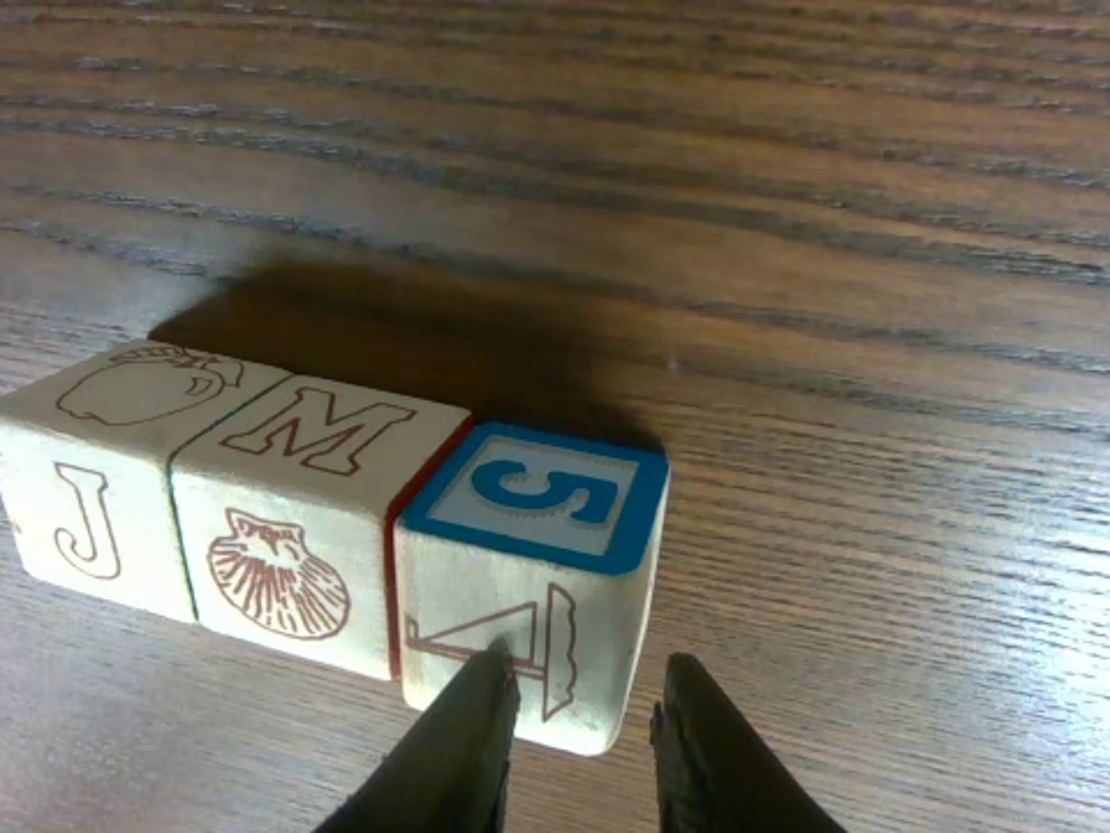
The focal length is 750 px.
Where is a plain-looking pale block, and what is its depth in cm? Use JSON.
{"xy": [86, 431], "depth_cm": 10.0}
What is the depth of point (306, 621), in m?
0.100
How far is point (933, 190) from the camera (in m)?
0.087
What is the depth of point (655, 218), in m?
0.096
